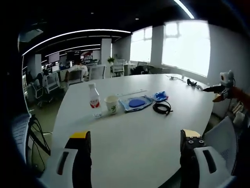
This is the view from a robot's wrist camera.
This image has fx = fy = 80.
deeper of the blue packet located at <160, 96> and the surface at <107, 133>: the blue packet located at <160, 96>
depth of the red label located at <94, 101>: 344 millimeters
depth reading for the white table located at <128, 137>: 302 millimeters
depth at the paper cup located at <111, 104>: 390 millimeters
